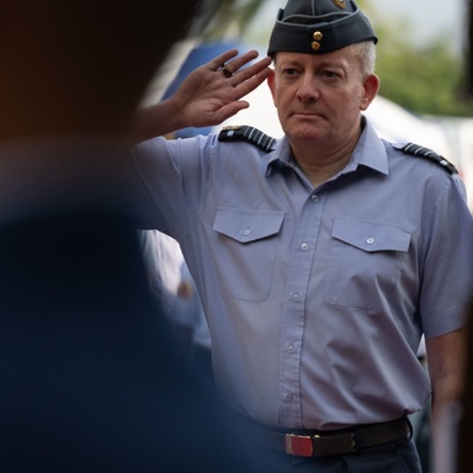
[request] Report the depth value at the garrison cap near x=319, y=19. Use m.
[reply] ~4.927 m.
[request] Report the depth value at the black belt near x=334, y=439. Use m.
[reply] ~4.652 m.
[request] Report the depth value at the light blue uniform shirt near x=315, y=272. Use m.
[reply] ~4.705 m.
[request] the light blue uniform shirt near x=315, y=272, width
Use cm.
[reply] ~54.9 cm.
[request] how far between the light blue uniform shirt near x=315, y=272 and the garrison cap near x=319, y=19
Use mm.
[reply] ~527 mm.
